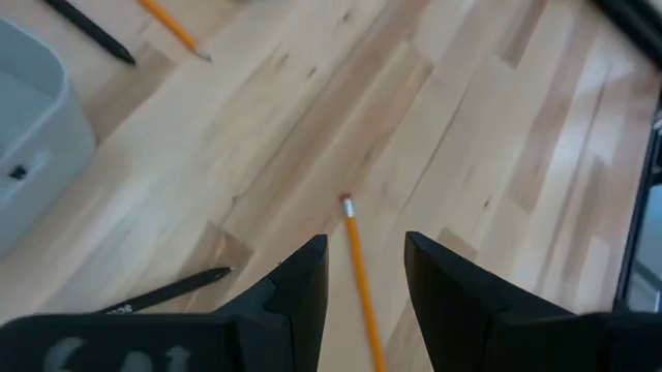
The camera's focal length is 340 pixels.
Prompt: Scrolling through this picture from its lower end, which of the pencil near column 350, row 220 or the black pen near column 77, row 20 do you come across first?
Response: the pencil

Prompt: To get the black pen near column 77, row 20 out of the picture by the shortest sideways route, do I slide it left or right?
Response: left

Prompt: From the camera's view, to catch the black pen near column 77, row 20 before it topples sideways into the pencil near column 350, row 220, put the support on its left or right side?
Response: right

